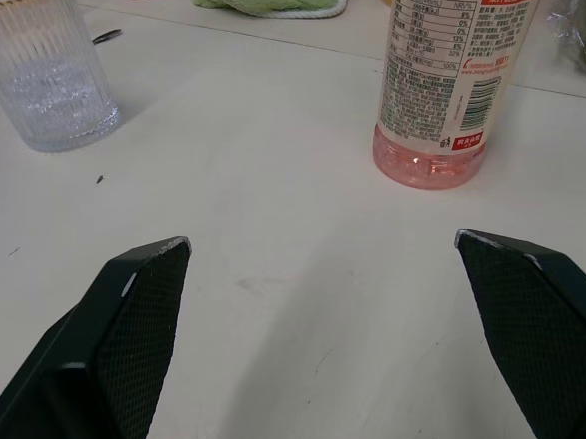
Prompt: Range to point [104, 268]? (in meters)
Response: Point [104, 268] lies at roughly 0.073m from the camera.

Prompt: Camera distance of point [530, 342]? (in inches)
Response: From the viewpoint of this photo, point [530, 342] is 2.9in away.

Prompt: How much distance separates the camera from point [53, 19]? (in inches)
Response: From the viewpoint of this photo, point [53, 19] is 8.7in away.

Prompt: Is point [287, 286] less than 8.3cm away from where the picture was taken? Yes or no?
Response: No

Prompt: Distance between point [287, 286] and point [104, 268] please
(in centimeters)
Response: The distance from point [287, 286] to point [104, 268] is 11.2cm.

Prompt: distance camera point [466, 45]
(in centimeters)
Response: Seen from the camera, point [466, 45] lies at a depth of 16.4cm.

